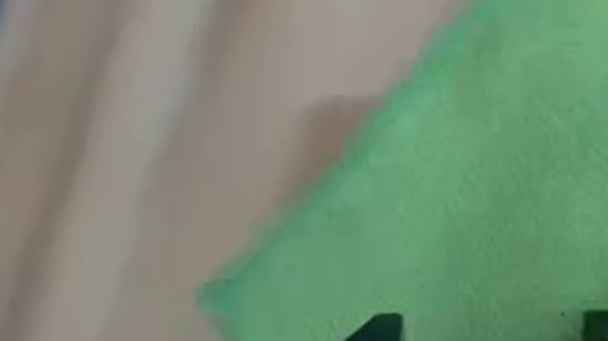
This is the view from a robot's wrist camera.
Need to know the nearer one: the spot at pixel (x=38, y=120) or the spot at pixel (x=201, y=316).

spot at pixel (x=201, y=316)

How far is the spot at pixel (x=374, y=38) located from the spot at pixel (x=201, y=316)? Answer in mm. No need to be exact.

68

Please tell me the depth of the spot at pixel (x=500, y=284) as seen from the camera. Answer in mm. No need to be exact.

112

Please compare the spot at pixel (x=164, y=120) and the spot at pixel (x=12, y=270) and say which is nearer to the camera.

spot at pixel (x=164, y=120)

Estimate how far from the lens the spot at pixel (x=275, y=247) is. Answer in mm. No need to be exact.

148

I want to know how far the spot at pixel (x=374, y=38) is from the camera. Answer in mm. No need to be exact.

147

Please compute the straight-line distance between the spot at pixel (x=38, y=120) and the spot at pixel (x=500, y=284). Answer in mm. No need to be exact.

170

